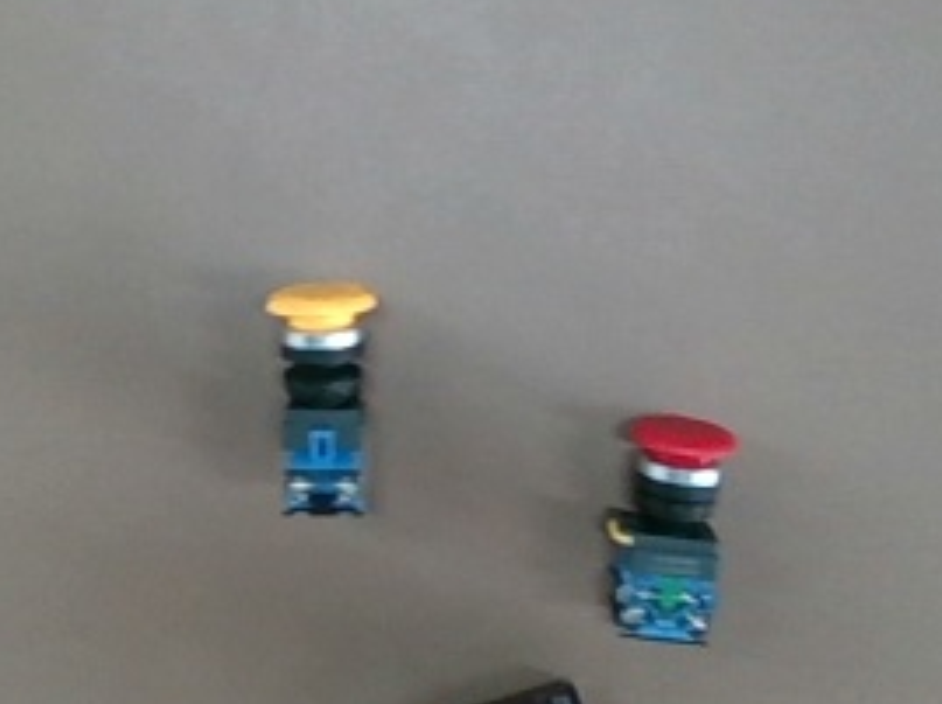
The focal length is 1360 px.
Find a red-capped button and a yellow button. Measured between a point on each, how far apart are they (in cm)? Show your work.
Red-capped button: pixel (681, 443), depth: about 48.2 cm
Yellow button: pixel (316, 309), depth: about 47.3 cm
Gap in the image plane: about 13.8 cm
Depth gap = 48.2 - 47.3 = 0.9 cm
Straight-line distance = sqrt(gap in the image plane^2 + depth gap^2) = sqrt(13.8^2 + 0.9^2) = 13.8 cm
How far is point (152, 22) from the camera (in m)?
0.498
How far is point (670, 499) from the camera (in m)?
0.485
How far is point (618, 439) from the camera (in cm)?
50.9
